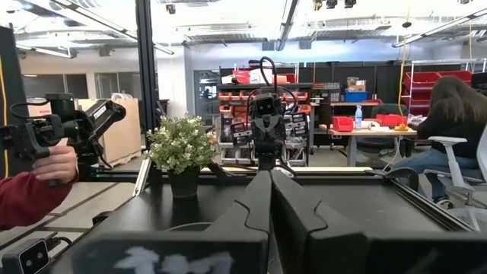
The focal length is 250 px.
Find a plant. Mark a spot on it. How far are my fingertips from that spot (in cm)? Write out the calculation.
Where the fingertips would meet: pixel (268, 179), depth: about 10.9 cm
Plant: pixel (181, 151), depth: about 56.8 cm
Ahead = object depth - fingertip depth = 56.8 - 10.9 = 45.9 cm
Right of the fingertips: about -15.5 cm
Down from the fingertips: about 1.2 cm
Straight-line distance = sqrt(ahead^2 + right^2 + down^2) = sqrt(45.9^2 + (-15.5)^2 + 1.2^2) = 48.5 cm
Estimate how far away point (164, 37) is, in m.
4.720
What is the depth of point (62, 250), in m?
0.425
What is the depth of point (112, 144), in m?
3.532
